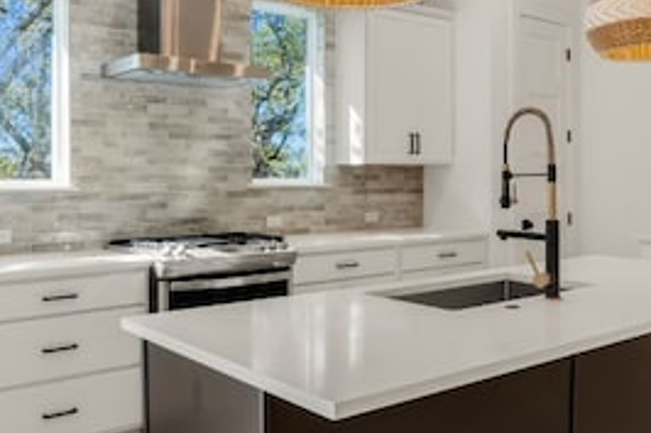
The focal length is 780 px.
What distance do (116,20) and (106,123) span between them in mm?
553

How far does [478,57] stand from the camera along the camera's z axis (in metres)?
5.14

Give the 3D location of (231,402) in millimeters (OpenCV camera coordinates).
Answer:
(-211, 422, 1813)

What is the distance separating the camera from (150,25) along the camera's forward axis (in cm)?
403

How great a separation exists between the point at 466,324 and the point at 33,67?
9.30 ft

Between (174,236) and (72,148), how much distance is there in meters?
0.72

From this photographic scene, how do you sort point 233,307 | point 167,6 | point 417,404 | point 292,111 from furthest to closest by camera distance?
point 292,111
point 167,6
point 233,307
point 417,404

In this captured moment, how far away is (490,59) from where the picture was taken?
5070 mm

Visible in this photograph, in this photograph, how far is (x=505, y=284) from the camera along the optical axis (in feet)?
9.60

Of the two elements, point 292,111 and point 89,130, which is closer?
point 89,130

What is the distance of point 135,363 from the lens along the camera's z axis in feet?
11.9

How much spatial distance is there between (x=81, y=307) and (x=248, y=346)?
5.94ft

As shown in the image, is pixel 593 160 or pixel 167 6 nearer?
pixel 167 6

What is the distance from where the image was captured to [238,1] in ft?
15.1

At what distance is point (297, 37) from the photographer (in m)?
5.01

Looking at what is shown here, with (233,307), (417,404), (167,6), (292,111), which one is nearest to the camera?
(417,404)

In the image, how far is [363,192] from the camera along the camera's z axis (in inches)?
208

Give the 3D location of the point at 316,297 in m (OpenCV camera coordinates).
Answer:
(-0.02, 0.26, 2.53)

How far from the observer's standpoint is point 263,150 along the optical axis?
4843mm

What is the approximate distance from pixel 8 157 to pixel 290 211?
5.52 ft

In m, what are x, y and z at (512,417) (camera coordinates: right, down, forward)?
(0.54, 0.57, 2.22)

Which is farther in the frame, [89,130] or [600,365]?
[89,130]

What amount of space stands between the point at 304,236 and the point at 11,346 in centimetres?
199
